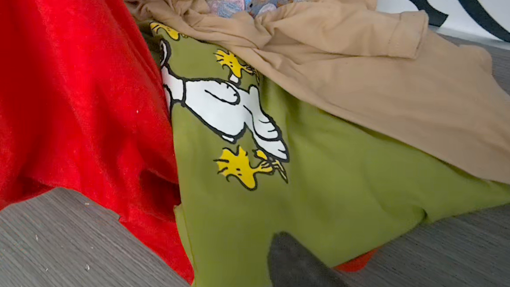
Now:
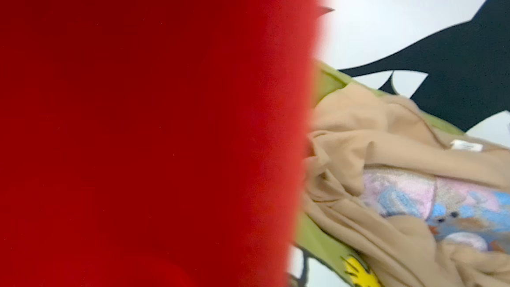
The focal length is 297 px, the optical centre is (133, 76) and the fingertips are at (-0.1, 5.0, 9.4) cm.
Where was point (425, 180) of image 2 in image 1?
out of view
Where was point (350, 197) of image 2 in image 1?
[205, 15]
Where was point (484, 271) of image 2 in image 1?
[276, 19]
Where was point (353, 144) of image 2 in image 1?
out of view
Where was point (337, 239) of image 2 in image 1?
[208, 42]
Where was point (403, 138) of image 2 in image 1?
out of view
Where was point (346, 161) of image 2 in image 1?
out of view
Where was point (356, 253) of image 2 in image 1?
[219, 45]
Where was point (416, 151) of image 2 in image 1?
out of view
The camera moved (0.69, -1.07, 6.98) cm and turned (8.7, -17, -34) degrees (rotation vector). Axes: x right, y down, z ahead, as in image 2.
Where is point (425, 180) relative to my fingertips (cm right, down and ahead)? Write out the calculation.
In image 1: out of view, so can't triangulate
Depth by eye ≈ 21.6 cm
Right of the camera ≈ 21.4 cm
Down from the camera ≈ 7.1 cm
Offset = (right, down, depth) − fingertips = (21.4, 7.1, 21.6) − (-0.1, 5.0, 9.4) = (21.5, 2.1, 12.2) cm
Between the fingers? no
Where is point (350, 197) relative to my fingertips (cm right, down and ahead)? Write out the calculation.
In image 1: (205, 15)
Lens distortion: small, but non-square pixels can throw off triangulation
Depth by eye ≈ 21.5 cm
Right of the camera ≈ 15.8 cm
Down from the camera ≈ 8.2 cm
Offset = (right, down, depth) − fingertips = (15.8, 8.2, 21.5) − (-0.1, 5.0, 9.4) = (15.9, 3.2, 12.1) cm
Between the fingers? no
